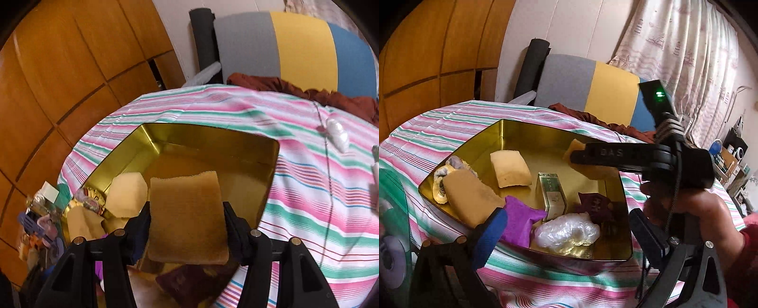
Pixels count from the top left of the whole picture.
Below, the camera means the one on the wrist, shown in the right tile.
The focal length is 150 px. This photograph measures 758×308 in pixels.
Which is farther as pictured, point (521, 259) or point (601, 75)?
point (601, 75)

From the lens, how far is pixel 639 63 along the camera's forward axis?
3.127 ft

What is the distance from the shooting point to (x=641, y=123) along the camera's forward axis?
1038 millimetres

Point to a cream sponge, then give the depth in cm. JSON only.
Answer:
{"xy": [511, 170], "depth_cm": 21.2}

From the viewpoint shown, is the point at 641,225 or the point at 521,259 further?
the point at 521,259

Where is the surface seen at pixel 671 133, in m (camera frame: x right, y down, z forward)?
(0.087, -0.027, 0.096)

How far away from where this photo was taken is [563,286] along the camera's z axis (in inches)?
4.88

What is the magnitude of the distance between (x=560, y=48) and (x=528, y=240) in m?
1.394

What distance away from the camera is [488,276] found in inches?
4.38

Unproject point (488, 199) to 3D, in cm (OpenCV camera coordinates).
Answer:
(-8.9, 3.8, 14.3)

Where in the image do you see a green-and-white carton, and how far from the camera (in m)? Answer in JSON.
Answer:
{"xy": [553, 193], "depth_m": 0.192}

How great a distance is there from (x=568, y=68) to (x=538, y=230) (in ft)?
3.604

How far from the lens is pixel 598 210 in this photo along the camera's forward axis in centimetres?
19.0

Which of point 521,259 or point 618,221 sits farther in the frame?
point 618,221

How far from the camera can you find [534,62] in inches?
36.64

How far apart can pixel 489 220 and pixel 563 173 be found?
21.0cm

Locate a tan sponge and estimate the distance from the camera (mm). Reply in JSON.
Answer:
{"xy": [469, 196], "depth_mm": 133}

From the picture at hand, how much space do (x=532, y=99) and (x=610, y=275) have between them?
102.6 centimetres

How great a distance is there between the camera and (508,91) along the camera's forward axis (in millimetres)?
1222

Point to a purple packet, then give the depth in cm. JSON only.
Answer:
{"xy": [520, 217], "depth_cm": 14.7}

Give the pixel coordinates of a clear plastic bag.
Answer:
(568, 231)

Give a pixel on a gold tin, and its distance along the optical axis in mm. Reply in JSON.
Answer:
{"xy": [520, 129], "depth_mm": 342}

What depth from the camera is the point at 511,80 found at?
1158mm
